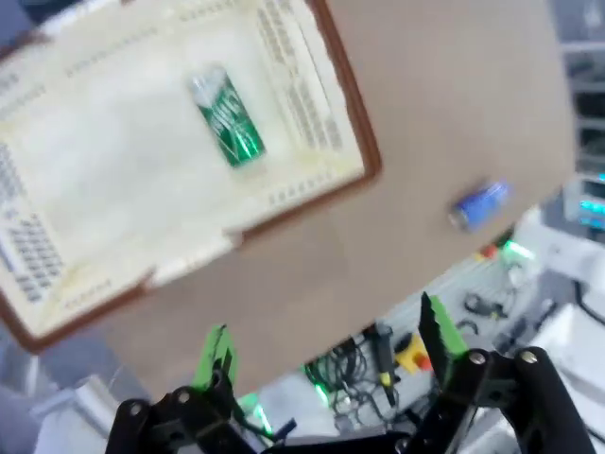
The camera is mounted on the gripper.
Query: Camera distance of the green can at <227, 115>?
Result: Roughly 15.5 inches
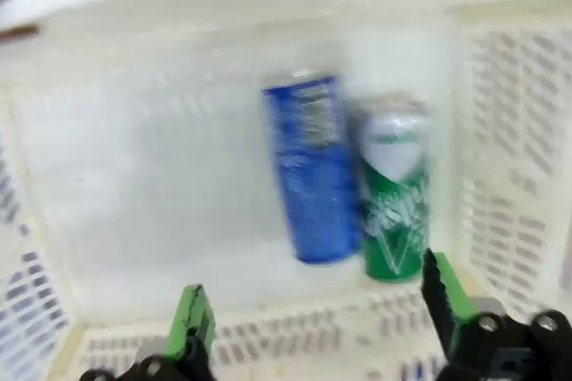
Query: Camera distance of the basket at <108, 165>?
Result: Roughly 11.1 inches
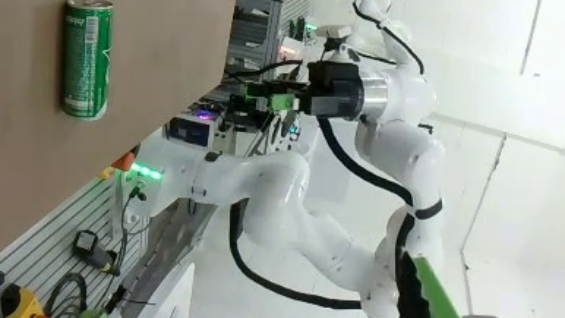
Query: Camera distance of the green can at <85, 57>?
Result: Roughly 22.4 inches
